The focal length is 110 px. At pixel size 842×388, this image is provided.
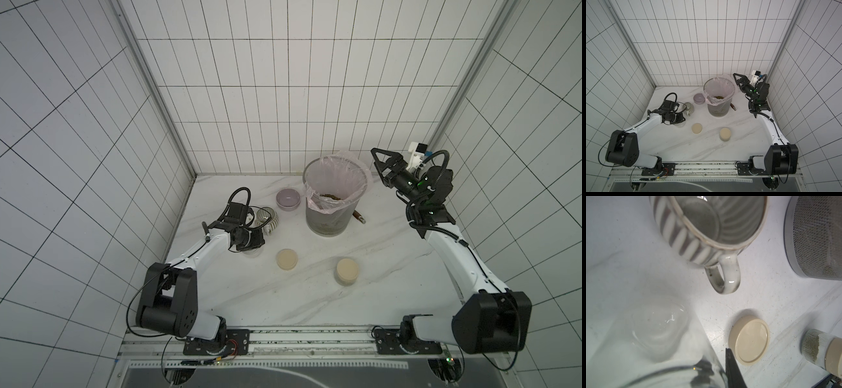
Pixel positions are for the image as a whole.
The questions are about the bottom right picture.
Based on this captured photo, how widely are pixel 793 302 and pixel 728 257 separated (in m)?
0.246

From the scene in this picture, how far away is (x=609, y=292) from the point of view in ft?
0.366

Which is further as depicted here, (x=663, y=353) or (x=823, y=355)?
(x=823, y=355)

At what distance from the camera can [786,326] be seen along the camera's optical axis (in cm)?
24.8

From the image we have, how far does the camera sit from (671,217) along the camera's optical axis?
0.069 m

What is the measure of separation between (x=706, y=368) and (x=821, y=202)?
24.8cm

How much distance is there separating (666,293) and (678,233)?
0.259 ft

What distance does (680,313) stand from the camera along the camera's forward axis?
0.448ft

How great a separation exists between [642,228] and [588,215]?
0.040 meters

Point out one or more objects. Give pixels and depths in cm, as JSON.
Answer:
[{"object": "open jar", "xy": [657, 325], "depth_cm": 12.4}]

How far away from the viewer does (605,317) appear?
4.44 inches

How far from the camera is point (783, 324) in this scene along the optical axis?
24.2 cm

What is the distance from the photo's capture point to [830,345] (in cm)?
23.5

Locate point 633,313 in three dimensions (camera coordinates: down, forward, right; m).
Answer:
(0.022, 0.116, -0.085)

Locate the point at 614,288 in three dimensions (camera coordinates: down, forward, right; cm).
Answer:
(-0.3, 11.3, -10.2)

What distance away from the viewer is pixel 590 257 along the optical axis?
0.338 feet

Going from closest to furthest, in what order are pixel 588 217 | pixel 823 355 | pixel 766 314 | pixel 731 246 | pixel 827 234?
1. pixel 731 246
2. pixel 588 217
3. pixel 827 234
4. pixel 766 314
5. pixel 823 355
